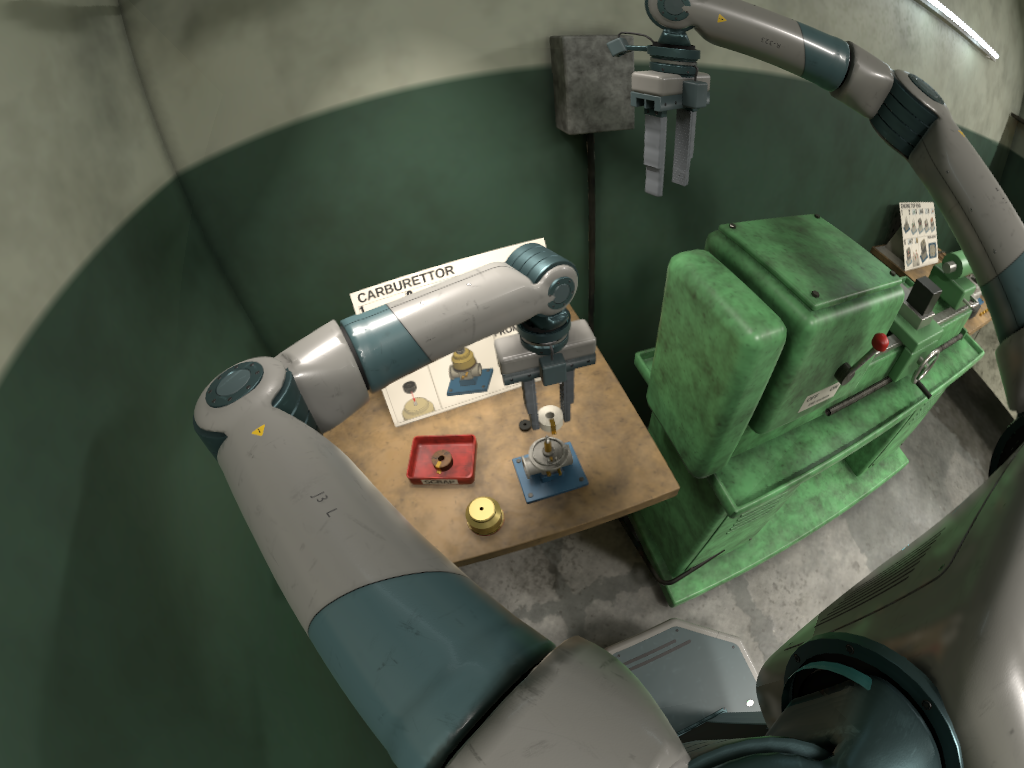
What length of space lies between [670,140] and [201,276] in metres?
1.16

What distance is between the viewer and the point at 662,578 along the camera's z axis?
4.337ft

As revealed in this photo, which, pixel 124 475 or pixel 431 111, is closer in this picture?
pixel 124 475

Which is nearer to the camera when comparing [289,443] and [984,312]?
[289,443]

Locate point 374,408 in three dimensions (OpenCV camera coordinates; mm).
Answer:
(-318, 57, 954)

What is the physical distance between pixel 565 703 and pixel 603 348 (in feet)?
4.36

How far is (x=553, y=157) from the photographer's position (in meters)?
0.89

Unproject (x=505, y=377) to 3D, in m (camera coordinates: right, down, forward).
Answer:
(-0.008, -0.008, 0.556)

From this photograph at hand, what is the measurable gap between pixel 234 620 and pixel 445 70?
3.598ft

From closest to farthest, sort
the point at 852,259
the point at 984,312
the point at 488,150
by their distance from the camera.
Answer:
the point at 852,259, the point at 488,150, the point at 984,312

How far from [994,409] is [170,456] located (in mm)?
3830

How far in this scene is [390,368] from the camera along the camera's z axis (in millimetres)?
385

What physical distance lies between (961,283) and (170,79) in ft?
7.39

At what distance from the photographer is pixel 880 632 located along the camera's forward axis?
5.29 inches

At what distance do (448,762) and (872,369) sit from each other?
4.011 ft

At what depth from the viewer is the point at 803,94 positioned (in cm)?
85.5

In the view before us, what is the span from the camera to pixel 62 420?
12.30 inches

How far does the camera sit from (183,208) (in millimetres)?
674

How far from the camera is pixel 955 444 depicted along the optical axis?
1.44 meters

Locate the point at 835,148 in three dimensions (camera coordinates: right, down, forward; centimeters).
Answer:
(110.4, -80.3, 100.9)

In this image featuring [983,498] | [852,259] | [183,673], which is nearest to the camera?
[983,498]

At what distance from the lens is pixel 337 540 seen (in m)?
0.19

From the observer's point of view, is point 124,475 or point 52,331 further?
point 124,475
